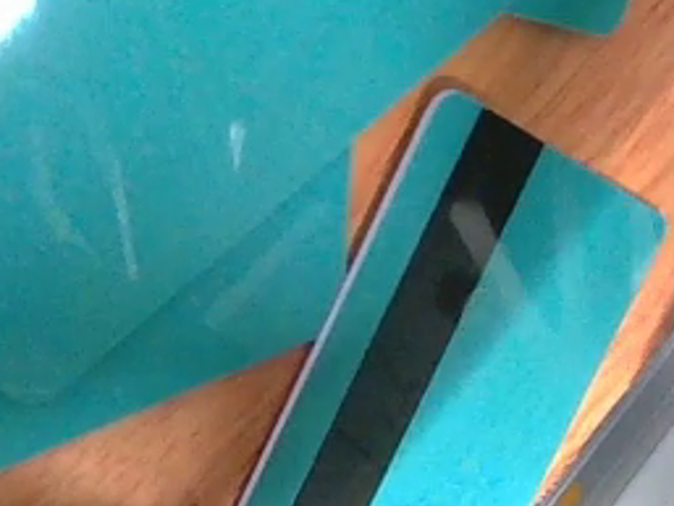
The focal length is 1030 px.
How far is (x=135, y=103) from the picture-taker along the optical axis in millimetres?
72

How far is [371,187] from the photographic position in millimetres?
93

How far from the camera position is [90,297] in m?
0.076

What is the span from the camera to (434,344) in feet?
0.357

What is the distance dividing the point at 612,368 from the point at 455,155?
5.5 cm

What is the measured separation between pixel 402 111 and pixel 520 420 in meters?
0.052

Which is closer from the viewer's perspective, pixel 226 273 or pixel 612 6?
pixel 226 273

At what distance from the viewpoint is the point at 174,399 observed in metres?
0.087

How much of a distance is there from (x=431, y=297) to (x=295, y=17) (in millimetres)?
37

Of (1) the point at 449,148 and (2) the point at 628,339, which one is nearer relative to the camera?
(1) the point at 449,148

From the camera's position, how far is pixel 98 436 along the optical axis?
8.3 cm

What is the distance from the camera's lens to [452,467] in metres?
0.121

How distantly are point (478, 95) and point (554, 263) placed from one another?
29mm

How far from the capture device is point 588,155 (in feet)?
0.380

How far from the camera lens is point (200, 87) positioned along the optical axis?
7.5cm

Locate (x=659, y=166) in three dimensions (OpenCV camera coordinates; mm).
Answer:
(40, -11, 128)

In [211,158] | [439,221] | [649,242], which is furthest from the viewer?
[649,242]

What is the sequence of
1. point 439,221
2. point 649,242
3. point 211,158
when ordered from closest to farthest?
point 211,158
point 439,221
point 649,242

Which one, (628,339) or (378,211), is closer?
(378,211)

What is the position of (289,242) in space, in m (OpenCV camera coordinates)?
(-0.004, -0.001, 0.088)

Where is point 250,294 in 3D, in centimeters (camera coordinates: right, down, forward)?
(-0.7, 0.4, 8.8)

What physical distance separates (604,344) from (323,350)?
0.172ft
